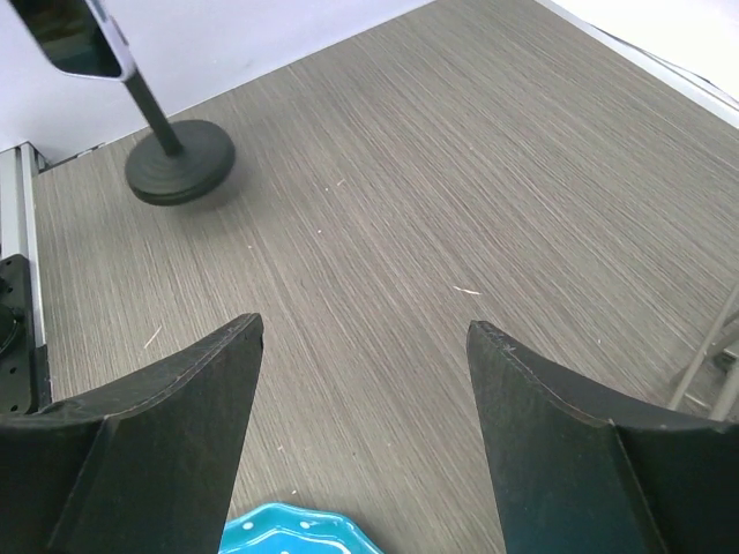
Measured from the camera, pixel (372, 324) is three hundred ninety-four millimetres away.
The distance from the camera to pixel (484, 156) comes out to four hundred seventy-six millimetres.
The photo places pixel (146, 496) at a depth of seventy-five millimetres.
